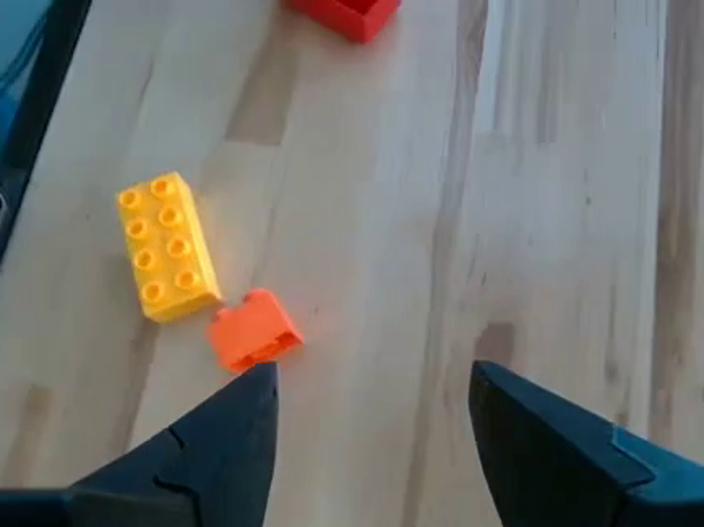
**From the wrist camera, does the small orange block @ <252, 331> show up left or right of the gripper?**
Left.

**if the hand moves 10 cm straight ahead, does it still fall short of the yellow block @ <166, 245>
Yes or no?**
Yes.

**What is the depth gap between the gripper fingertips and the small orange block @ <252, 331>, along the approach direction only?**
10.1 cm.

**Sideways, where's the yellow block @ <166, 245> compared to the fingertips?**
8.6 cm left.

